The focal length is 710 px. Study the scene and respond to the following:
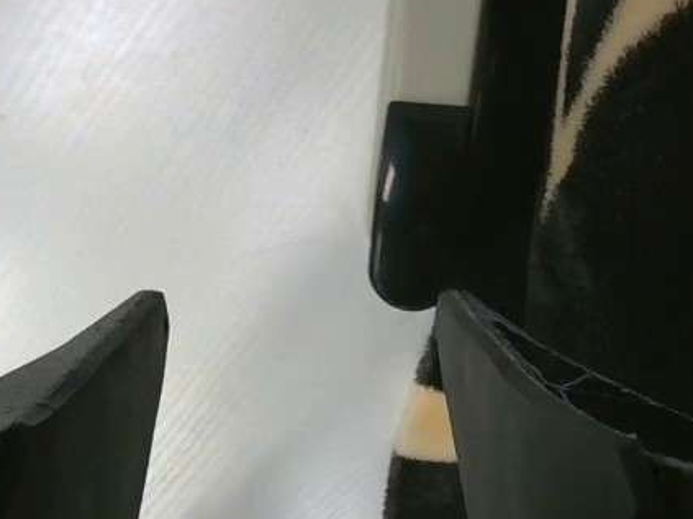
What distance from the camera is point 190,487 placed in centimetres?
35.1

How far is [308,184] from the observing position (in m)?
0.280

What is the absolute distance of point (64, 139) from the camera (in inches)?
11.21

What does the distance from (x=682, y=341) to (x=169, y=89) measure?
0.204 metres

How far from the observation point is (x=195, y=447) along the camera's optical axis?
340 mm

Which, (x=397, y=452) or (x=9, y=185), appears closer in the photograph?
(x=9, y=185)

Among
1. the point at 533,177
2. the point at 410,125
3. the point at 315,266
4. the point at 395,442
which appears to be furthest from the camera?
the point at 395,442

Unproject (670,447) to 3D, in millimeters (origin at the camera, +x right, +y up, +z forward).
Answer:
(32, -18, 72)

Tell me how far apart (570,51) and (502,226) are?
3.92 inches

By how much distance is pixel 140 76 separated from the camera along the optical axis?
0.887 feet

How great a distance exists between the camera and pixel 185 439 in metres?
0.339

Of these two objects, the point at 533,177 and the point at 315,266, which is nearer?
the point at 533,177

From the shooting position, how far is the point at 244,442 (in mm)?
336

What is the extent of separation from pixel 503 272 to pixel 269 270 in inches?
3.77

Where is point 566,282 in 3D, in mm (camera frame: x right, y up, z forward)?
(52, -5, 173)

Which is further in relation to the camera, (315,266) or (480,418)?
(315,266)

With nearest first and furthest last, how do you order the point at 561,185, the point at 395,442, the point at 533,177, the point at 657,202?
the point at 657,202, the point at 561,185, the point at 533,177, the point at 395,442

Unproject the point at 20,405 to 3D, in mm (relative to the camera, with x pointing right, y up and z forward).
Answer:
(-40, -18, 85)

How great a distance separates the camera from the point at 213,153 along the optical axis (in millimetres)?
279

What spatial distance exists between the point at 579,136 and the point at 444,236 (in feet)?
0.212

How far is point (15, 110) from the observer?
282mm

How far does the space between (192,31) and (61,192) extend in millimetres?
92

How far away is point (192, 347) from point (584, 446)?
10.30 inches
